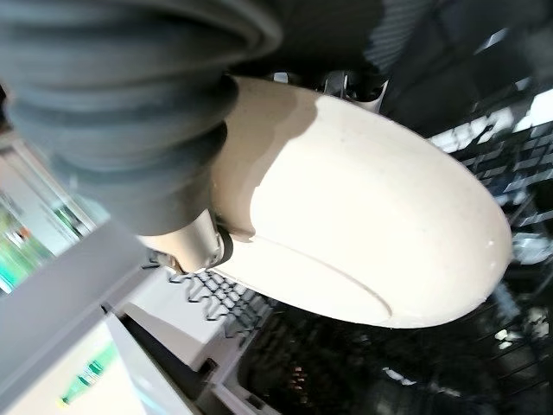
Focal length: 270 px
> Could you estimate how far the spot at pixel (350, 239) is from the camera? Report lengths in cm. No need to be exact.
8 cm
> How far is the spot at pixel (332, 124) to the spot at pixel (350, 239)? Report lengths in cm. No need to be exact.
3 cm
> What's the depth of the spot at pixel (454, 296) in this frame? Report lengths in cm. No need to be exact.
9 cm
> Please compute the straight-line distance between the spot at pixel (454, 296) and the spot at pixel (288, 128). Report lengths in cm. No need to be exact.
8 cm
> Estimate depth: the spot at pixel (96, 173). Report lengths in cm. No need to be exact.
5 cm
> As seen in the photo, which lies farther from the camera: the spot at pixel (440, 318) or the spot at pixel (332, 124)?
the spot at pixel (440, 318)
